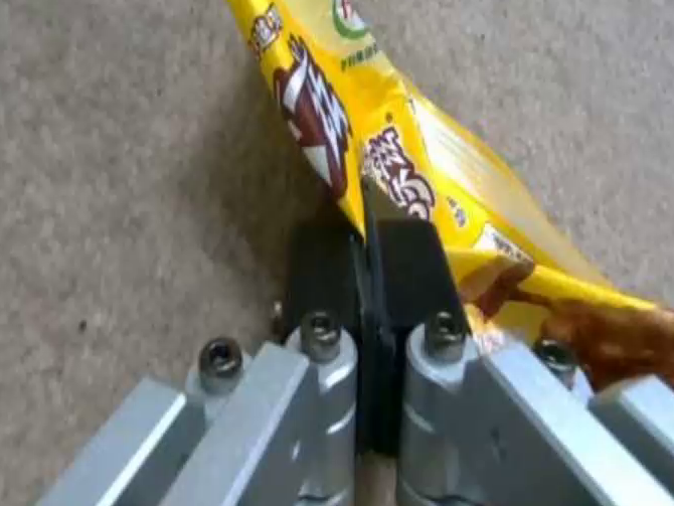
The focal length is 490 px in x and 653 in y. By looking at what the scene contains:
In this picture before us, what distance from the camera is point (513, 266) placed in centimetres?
13.5

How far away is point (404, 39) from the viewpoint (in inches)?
7.08

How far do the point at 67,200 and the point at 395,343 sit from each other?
0.086m

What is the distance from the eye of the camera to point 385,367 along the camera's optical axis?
0.100 meters

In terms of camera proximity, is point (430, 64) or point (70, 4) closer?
point (70, 4)

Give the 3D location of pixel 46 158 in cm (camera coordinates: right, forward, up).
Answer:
(-7.5, 12.2, 1.8)

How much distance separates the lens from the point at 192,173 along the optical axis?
0.441 ft

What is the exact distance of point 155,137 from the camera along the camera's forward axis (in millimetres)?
134

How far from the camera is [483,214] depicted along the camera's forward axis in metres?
0.144

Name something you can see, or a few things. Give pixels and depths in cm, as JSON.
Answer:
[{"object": "yellow wrapper", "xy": [356, 100], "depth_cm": 13.9}]

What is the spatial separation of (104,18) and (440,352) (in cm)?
12.1

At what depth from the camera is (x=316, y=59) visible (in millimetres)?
133

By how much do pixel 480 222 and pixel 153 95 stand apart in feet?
0.323

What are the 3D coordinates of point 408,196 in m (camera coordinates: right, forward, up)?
(0.020, 0.137, 0.012)

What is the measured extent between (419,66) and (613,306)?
90mm

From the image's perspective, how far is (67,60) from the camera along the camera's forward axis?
0.436ft

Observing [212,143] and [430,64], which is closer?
[212,143]
